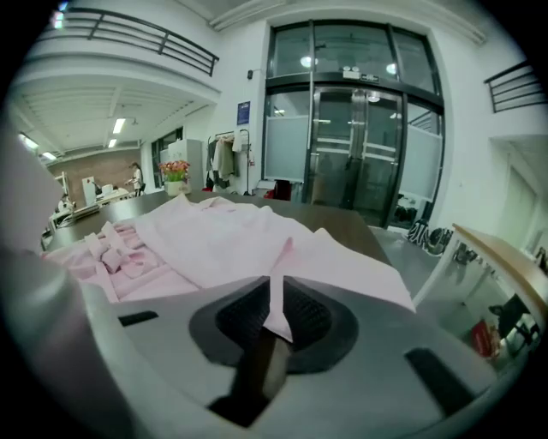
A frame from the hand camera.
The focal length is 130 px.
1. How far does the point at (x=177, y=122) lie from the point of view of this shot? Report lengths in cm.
282.6 centimeters.
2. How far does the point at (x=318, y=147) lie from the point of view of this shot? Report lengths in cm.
206.4 centimeters.
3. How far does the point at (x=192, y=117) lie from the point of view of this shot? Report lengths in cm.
254.3 centimeters.
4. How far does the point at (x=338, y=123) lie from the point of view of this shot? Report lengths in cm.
179.3 centimeters.
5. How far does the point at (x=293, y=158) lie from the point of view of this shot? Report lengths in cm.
234.1 centimeters.
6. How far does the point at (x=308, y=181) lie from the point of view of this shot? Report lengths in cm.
232.0 centimeters.
